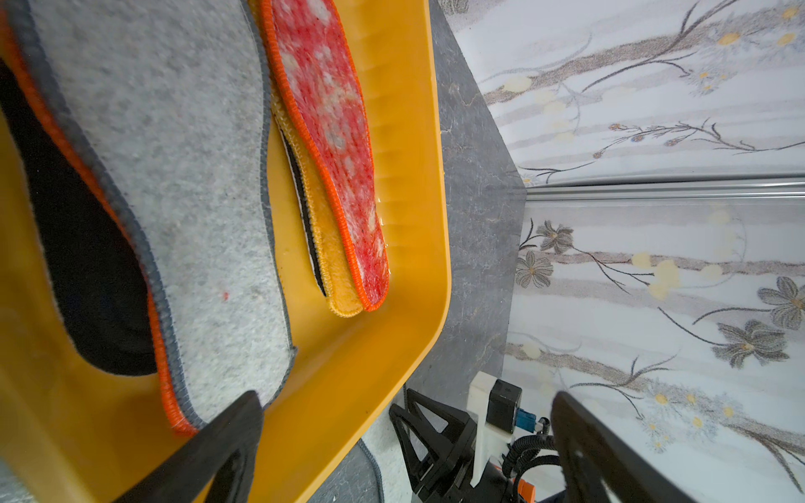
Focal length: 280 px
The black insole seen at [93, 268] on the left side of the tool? yes
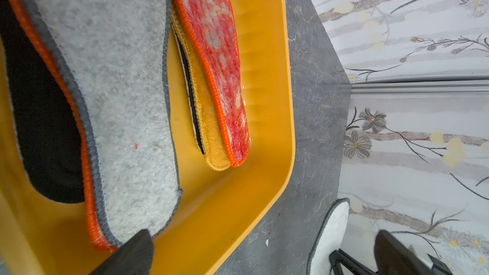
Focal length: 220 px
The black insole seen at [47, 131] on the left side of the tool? yes
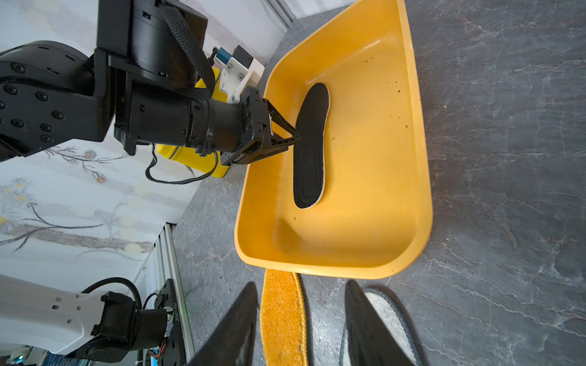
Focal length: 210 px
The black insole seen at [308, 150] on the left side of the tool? no
